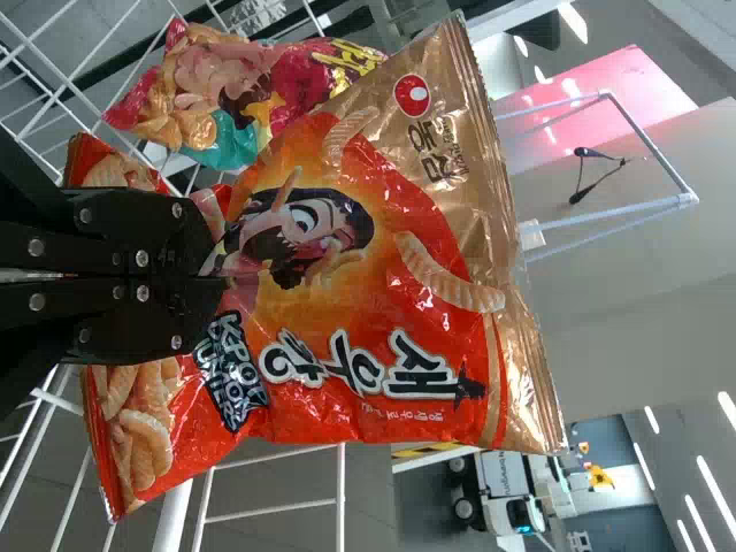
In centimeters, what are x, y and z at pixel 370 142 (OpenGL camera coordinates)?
(-0.1, 4.7, -16.1)

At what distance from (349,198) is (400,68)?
0.170 ft

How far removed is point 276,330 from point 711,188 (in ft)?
5.182

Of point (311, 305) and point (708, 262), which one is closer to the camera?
point (311, 305)

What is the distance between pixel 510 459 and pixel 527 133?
3009mm

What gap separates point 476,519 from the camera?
146.94 inches

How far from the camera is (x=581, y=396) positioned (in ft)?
5.394

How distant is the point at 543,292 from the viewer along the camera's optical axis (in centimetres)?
136.0

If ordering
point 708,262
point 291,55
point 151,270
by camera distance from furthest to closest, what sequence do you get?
point 708,262 → point 291,55 → point 151,270

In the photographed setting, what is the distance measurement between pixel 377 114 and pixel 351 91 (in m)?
0.014

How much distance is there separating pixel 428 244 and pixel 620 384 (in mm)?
1705

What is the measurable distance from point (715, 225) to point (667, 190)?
0.606 feet

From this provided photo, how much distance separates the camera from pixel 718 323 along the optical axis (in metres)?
1.315

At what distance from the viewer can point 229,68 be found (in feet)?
0.989

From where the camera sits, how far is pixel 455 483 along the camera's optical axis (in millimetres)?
3880

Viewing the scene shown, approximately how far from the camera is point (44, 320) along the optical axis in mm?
96

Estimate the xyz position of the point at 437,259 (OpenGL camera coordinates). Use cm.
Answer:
(2.2, 0.5, -15.7)

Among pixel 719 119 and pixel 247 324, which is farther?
pixel 719 119

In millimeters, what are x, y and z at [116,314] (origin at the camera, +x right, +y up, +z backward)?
(-67, -11, -117)

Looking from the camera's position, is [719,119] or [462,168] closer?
[462,168]

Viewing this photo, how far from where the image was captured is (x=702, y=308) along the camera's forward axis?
1258mm

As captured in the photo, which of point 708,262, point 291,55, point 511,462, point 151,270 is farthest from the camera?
point 511,462

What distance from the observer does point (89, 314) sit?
11.1cm
